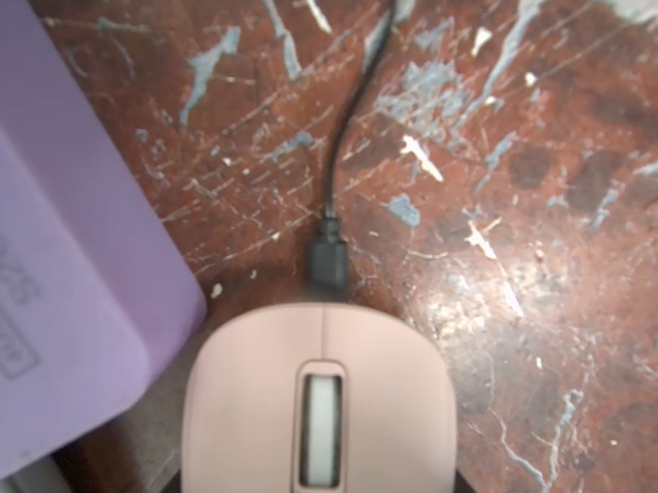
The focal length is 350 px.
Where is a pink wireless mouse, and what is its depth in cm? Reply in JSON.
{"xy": [320, 421], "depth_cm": 6.6}
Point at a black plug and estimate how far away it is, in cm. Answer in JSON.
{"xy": [327, 248], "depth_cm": 8.0}
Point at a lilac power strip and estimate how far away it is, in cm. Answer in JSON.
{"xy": [16, 303], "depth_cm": 5.7}
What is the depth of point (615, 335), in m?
0.091
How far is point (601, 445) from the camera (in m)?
0.099
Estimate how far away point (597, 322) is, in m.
0.090
